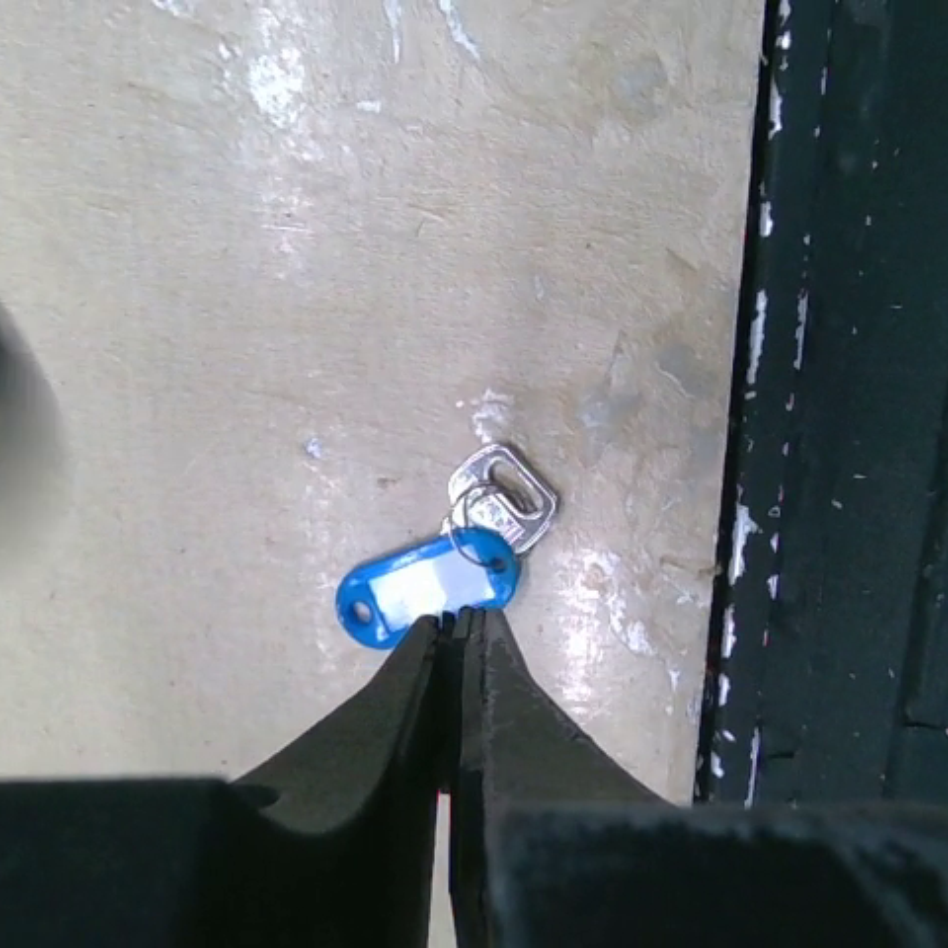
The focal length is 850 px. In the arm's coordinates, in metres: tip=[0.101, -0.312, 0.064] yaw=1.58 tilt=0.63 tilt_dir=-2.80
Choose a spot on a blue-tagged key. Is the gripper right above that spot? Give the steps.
Blue-tagged key: pixel (451, 573)
Spot straight below the gripper: (529, 525)
Error right in the picture ≈ -0.019 m
Error up in the picture ≈ -0.014 m
Picture right, in the arm's axes = (cos(yaw), sin(yaw)) = (cos(1.58), sin(1.58)) = (-0.009, 1.000)
Picture up, in the arm's axes = (-sin(yaw), cos(yaw)) = (-1.000, -0.009)
Move = error right · picture right + error up · picture up = -0.019 · (-0.009, 1.000) + (-0.014) · (-1.000, -0.009) = (0.014, -0.019) m
Goal = tip + move = (0.101, -0.312) + (0.014, -0.019) = (0.115, -0.331) m
Length of the move = √(0.014² + (-0.019)²) = 0.024 m
Lined up (within 0.02 m)? 0.024 ≥ 0.02, so no
